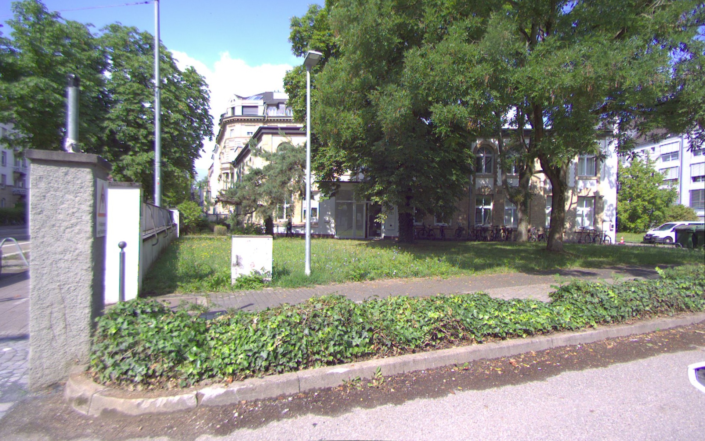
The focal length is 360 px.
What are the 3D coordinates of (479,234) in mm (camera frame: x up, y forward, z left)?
(-759, 24833, -8546)

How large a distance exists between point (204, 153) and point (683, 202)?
56809 millimetres

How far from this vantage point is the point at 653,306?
5.40m

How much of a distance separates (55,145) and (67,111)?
137 cm

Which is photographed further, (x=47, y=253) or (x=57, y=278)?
(x=47, y=253)

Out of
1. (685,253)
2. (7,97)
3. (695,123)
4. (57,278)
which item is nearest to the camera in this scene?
(695,123)

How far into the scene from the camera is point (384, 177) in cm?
1449

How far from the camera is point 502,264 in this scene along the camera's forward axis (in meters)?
10.4

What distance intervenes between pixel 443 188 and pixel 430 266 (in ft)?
17.9

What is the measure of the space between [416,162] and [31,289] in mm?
10901

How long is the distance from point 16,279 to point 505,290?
10.4m

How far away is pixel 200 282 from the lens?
6.98m

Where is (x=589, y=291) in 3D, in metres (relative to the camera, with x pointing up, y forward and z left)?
(-0.98, 5.42, -3.51)

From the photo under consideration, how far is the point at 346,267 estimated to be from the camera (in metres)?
8.66

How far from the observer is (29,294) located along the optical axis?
6368 millimetres

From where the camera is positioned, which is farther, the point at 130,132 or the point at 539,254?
the point at 130,132

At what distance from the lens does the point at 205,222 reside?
30.2 m

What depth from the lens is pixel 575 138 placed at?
23.1 ft

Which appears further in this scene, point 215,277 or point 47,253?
point 47,253

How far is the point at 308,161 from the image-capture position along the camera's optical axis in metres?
20.0

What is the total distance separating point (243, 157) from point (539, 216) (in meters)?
30.1

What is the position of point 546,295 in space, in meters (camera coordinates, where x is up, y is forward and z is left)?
(-1.29, 6.73, -3.57)

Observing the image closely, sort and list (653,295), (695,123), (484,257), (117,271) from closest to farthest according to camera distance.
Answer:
1. (117,271)
2. (653,295)
3. (695,123)
4. (484,257)
